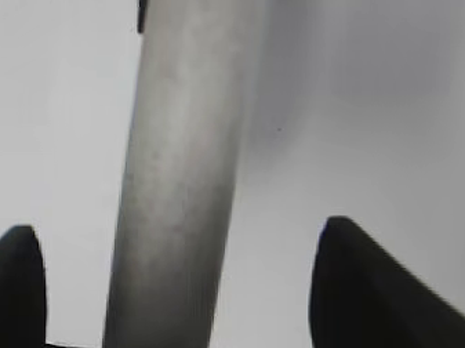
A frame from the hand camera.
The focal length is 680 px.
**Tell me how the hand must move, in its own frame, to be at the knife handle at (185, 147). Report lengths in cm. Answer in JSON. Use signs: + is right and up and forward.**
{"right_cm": 0.1, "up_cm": 2.9, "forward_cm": -0.7}

